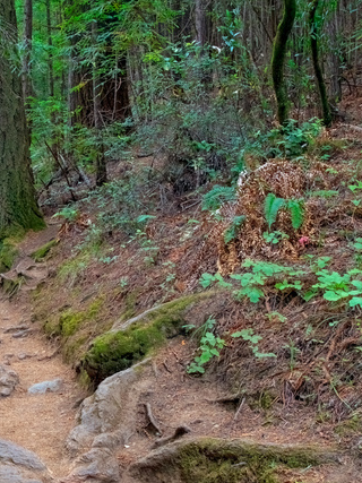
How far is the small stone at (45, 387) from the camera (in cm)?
590.6
